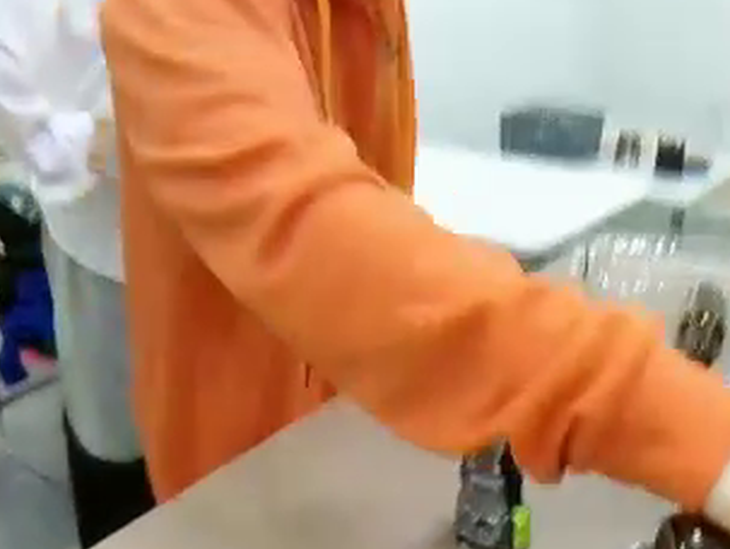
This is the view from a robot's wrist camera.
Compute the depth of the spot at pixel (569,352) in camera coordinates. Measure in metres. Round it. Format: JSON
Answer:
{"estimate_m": 0.42}
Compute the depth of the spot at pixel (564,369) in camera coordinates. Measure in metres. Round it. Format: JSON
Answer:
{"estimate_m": 0.41}
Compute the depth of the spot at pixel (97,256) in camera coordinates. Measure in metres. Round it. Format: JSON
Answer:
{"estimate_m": 1.25}
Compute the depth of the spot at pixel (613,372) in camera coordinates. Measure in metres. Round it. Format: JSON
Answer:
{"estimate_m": 0.41}
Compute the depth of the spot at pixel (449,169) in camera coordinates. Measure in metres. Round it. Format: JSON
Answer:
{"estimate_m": 1.84}
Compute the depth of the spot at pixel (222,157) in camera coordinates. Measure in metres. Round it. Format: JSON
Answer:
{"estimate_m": 0.51}
